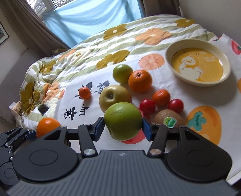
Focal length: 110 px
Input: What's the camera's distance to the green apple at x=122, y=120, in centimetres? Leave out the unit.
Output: 11.8
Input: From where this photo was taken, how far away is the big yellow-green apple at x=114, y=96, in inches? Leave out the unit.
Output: 9.0
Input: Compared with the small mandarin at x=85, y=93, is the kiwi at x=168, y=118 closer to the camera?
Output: yes
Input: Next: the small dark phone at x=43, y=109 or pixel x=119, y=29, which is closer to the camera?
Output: small dark phone at x=43, y=109
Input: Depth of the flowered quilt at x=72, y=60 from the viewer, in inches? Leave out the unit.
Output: 39.1
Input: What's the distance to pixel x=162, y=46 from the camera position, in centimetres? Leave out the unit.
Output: 67.5
